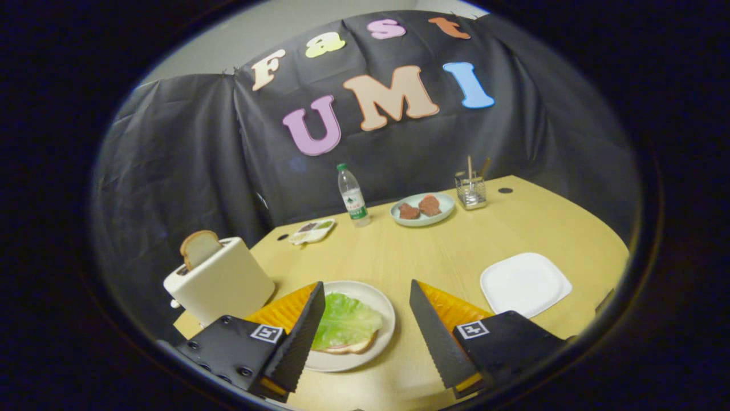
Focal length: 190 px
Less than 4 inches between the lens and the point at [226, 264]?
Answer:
Nope.
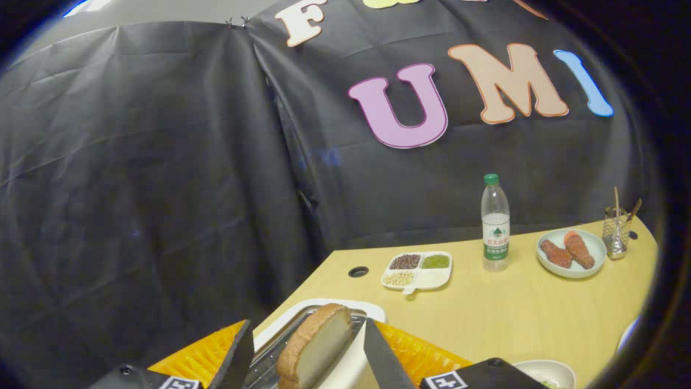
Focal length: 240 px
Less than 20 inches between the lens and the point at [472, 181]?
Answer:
Nope.
